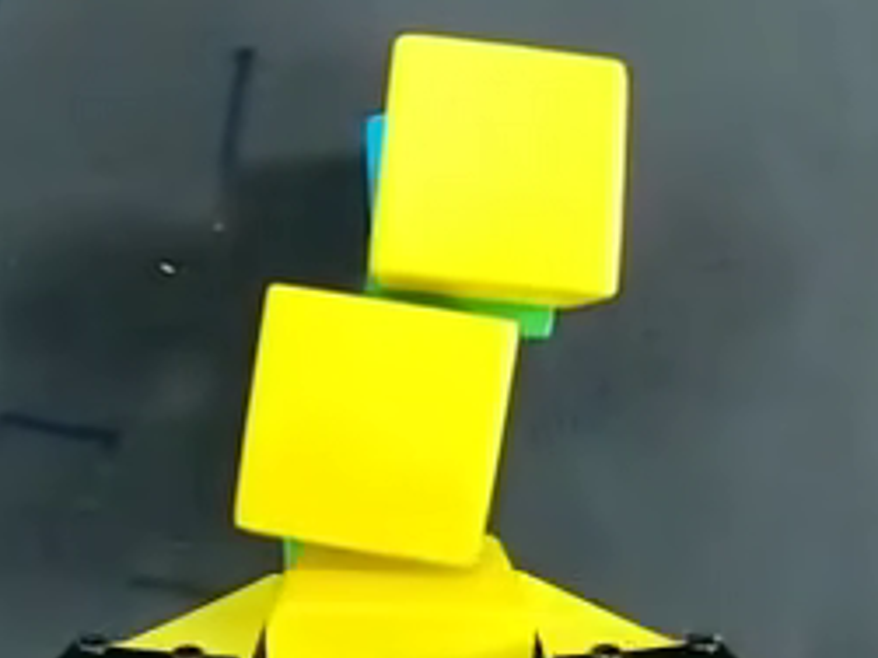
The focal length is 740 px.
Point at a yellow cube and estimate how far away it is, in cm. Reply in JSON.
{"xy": [505, 134], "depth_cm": 8.7}
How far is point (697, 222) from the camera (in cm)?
17.4
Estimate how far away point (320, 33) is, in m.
0.179
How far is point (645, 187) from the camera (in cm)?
17.5
